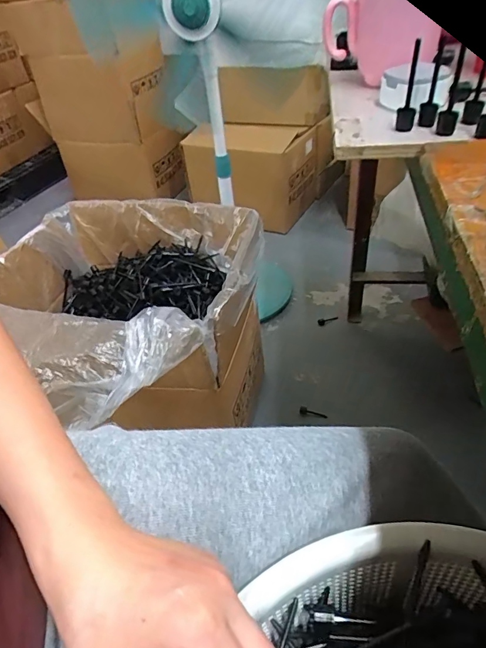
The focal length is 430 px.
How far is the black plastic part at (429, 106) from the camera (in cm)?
33.5
